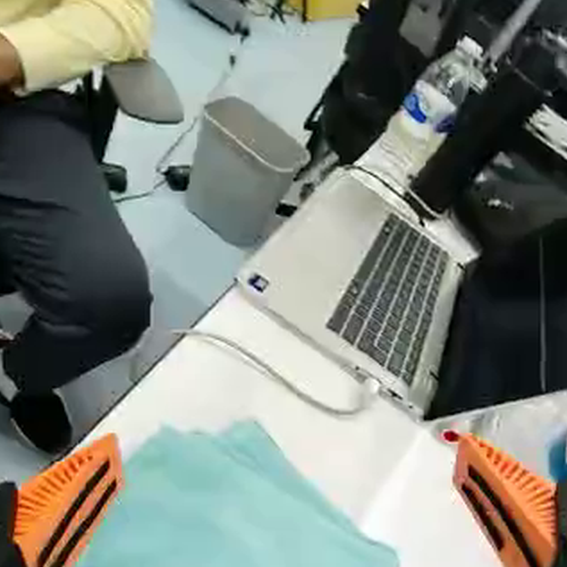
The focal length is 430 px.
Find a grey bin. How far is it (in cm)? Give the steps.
Pixel: (247, 161)
Edges: (204, 223), (266, 116)
Span in the image = sqrt((266 - 204)^2 + (223 - 116)^2) = 124 px
Actual span ≈ 41.8 cm
Distance = focal length * actual span / span in the image = 430 * 41.8 / 124 = 145.0 cm
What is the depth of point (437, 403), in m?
0.42
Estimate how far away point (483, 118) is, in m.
0.56
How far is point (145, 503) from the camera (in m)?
0.25
